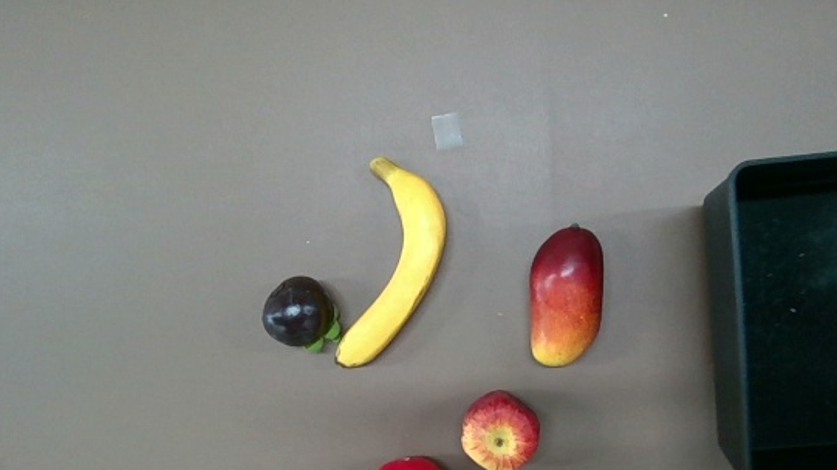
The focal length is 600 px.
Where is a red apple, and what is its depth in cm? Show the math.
Position in the image: (500, 429)
Opposite edges: (469, 409), (531, 456)
Size in the image = √((531 − 469)² + (456 − 409)²) = 78 px
Actual size ≈ 6.6 cm
Distance from the camera = focal length × actual size ÷ size in the image = 600 × 6.6 ÷ 78 = 50.8 cm
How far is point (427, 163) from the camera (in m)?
0.542
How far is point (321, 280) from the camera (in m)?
0.561
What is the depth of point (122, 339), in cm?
57.6
